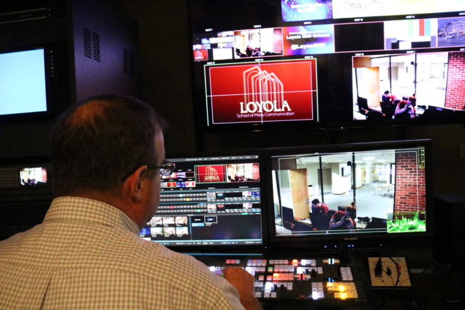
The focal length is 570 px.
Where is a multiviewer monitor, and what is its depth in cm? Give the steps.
Position in the image: (351, 194)
Edge pixels: (268, 199), (430, 189)
Apparent size = √((430 - 268)² + (199 - 189)²) = 162 px
Physical size ≈ 51.7 cm
Distance = focal length · physical size / apparent size = 570 · 51.7 / 162 = 181.9 cm
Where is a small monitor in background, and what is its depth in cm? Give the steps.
Position in the image: (33, 175)
Edge pixels: (19, 176), (46, 174)
Apparent size = √((46 - 19)² + (176 - 174)²) = 27 px
Physical size ≈ 8.3 cm
Distance = focal length · physical size / apparent size = 570 · 8.3 / 27 = 175.2 cm
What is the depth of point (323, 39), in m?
1.951
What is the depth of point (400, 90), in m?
1.936
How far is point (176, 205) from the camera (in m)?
1.909
